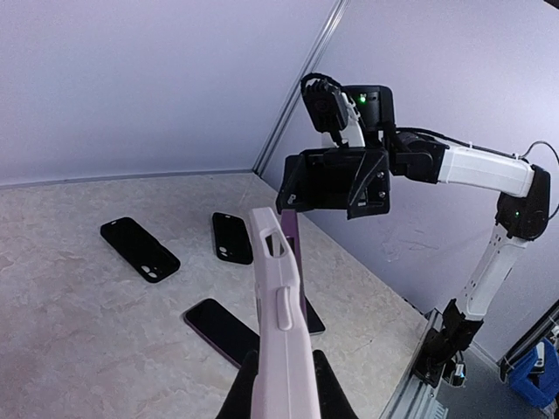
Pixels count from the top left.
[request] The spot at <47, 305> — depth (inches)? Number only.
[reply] 12.6
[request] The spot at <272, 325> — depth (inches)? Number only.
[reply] 2.9
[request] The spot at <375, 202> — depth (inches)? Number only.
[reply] 11.7
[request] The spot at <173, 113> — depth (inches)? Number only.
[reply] 27.2
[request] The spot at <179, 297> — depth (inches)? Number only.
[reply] 18.1
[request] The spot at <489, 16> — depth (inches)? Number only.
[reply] 22.7
